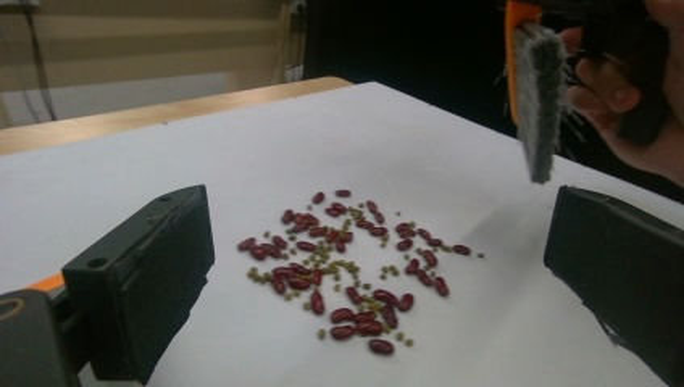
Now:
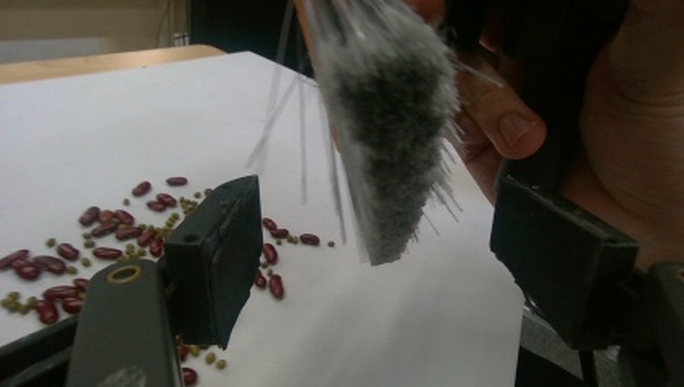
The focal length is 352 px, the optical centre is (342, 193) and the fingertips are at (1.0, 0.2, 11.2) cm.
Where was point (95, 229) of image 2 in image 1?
[294, 227]
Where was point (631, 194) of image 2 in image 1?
out of view
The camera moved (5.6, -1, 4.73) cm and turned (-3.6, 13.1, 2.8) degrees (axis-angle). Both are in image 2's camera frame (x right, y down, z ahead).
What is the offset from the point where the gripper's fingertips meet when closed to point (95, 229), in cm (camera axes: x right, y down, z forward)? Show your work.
Same point in image 1: (294, 227)
Lens distortion: small
With the camera's turn undone = (294, 227) rotated by (3.6, -13.1, -2.8) degrees = (210, 211)
Disparity in x = 210 - 95 = 115 px
Pixels from centre = 210 - 342 = -132 px
Depth = (focal length * move right - pixels from centre * move ahead) / disparity = (352 * 5.6 - (-132) * 4.73) / 115 = (1971.2 - (-624.36)) / 115 = 2595.56 / 115 = 22.6 cm
Right of the camera = (x - centre x) * depth / focal length = (95 - 342) * 22.6 / 352 = -15.9 cm
Down from the camera = (y - centre y) * depth / focal length = (229 - 193) * 22.6 / 352 = 2.3 cm
From the fingertips = (right, down, depth) - fingertips = (-15.9, 2.3, 22.6) - (1.0, 0.2, 11.2) = (-16.9, 2.1, 11.4) cm
Would closing now pinch that exact spot? no
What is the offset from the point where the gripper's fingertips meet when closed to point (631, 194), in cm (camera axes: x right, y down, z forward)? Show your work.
Same point in image 1: out of view, so can't triangulate
Depth: about 12.2 cm
Right of the camera: about 10.2 cm
Down from the camera: about 0.0 cm
From the fingertips = (right, down, depth) - fingertips = (10.2, 0.0, 12.2) - (1.0, 0.2, 11.2) = (9.2, -0.2, 1.0) cm
Would closing now pinch that exact spot? no
